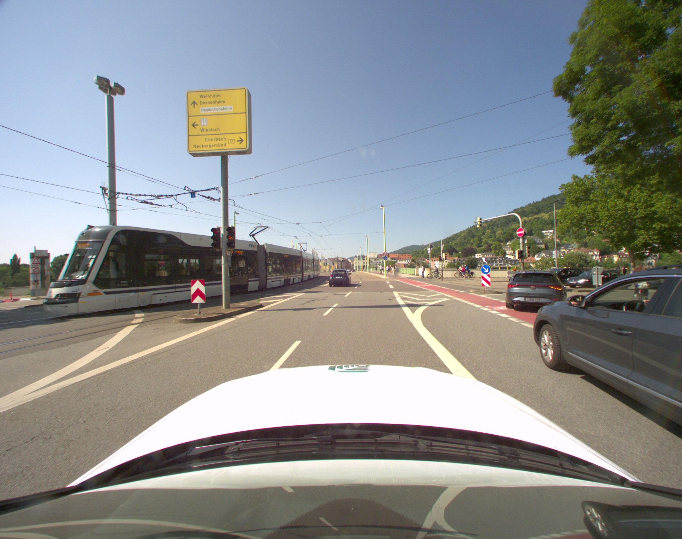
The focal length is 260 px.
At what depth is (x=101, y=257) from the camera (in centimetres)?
1145

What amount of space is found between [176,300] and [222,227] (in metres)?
5.75

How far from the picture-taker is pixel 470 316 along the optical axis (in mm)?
7915

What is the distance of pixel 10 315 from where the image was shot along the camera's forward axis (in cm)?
1122

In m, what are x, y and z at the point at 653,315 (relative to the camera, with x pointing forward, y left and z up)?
(2.29, -2.76, -0.42)

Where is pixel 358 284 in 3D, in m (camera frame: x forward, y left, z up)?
(23.35, -1.18, -1.52)

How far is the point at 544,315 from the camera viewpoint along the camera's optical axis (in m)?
3.88

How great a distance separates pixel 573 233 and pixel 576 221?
15.3ft

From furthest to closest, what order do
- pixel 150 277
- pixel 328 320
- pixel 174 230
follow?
pixel 174 230 > pixel 150 277 > pixel 328 320

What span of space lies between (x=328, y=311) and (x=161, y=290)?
332 inches

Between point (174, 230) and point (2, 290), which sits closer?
point (174, 230)

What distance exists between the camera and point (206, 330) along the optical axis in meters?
6.57

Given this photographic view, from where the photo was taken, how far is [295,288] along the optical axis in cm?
2047

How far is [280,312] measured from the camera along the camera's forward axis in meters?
9.20

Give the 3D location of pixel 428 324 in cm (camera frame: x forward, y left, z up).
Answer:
(677, -220, -148)

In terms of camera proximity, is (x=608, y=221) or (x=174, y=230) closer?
(x=174, y=230)

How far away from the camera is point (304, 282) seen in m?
28.4

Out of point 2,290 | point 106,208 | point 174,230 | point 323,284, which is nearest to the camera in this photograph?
point 174,230

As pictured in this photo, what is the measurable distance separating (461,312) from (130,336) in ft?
31.1

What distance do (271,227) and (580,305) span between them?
68.6 feet

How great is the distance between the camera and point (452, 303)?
36.2 ft

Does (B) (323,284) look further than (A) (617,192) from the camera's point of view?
No

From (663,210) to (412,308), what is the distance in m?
35.3
